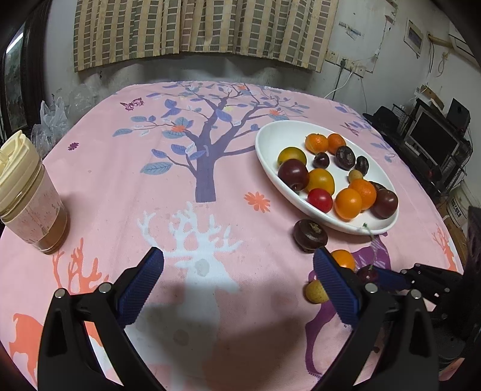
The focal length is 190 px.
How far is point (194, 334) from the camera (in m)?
0.115
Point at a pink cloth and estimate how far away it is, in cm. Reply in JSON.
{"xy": [161, 166], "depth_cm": 23.5}
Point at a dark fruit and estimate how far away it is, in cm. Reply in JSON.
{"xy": [293, 173], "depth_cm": 19.9}
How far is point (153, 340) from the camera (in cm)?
10.4
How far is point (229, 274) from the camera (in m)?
0.156
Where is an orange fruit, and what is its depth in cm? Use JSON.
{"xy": [364, 188], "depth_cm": 20.6}
